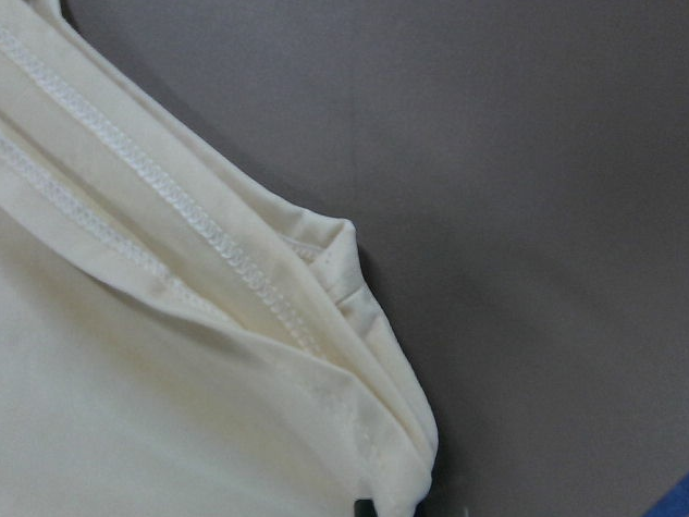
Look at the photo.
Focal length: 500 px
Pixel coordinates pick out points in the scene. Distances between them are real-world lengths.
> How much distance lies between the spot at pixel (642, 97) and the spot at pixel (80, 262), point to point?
approx. 21.3 cm
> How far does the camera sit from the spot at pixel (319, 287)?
approx. 17.9 cm
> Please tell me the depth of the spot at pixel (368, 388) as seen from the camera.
approx. 17.5 cm
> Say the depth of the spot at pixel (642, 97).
approx. 16.9 cm
